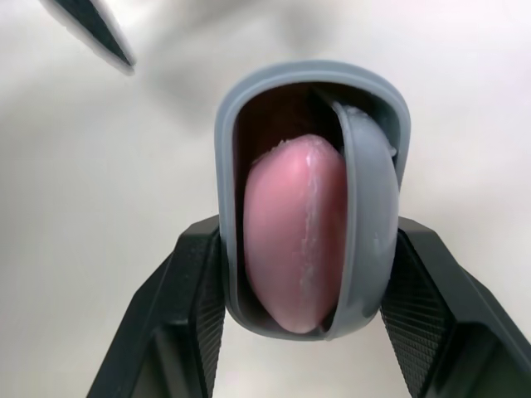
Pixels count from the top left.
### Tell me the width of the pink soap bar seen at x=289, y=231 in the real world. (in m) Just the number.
0.02

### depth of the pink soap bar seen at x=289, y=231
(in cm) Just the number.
6

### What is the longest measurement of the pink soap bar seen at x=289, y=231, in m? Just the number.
0.04

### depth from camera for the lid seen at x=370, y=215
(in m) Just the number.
0.06

